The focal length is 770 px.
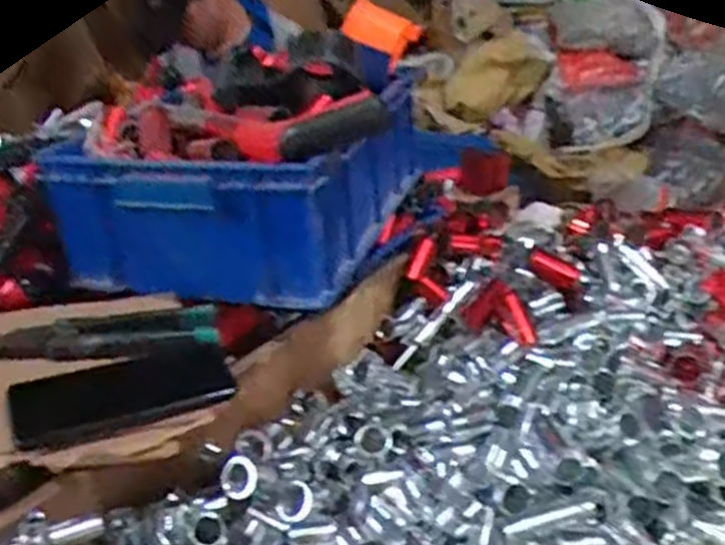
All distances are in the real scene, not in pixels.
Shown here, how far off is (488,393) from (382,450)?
4.68 inches

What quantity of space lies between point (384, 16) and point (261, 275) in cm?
32.3

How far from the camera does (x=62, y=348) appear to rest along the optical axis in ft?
2.08

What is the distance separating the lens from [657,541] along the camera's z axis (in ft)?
1.75

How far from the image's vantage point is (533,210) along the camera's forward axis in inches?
42.91

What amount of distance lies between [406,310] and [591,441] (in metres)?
0.33

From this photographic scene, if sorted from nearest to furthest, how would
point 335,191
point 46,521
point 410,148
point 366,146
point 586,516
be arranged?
point 46,521, point 586,516, point 335,191, point 366,146, point 410,148

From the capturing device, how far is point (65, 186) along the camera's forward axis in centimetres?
74.0

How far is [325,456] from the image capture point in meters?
0.71

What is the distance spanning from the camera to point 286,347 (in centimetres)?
74.6

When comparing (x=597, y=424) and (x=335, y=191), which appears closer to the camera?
(x=597, y=424)

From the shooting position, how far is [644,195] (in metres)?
2.62

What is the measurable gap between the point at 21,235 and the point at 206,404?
0.37m

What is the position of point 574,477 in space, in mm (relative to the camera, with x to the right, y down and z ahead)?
(157, 152, 574)

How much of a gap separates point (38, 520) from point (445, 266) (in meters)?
0.58

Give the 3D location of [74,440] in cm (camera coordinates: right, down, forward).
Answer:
(-20.4, 11.9, 54.9)

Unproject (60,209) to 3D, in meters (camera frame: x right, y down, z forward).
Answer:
(-0.293, -0.061, 0.751)

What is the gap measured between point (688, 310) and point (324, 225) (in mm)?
421

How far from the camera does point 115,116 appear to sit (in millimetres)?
864

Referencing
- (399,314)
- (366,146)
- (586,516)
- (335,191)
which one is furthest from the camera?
(399,314)

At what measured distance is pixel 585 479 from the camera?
1.889ft

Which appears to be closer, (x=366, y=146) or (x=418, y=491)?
(x=418, y=491)

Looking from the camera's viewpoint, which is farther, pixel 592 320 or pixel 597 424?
pixel 592 320
